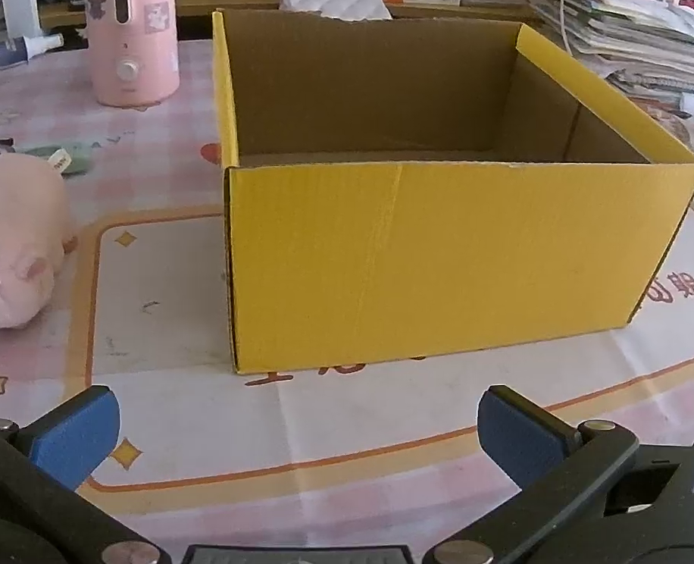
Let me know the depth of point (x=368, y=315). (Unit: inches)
About 10.2 in from the camera.
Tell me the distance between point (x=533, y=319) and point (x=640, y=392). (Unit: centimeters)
Straight line: 8.1 cm.
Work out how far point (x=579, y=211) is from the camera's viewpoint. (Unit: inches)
Somewhere near 9.6 in.
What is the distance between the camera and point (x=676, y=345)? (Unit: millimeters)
It's roughly 318 mm from the lens.
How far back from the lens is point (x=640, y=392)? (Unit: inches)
Roughly 11.4 in.
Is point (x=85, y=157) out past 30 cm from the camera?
Yes
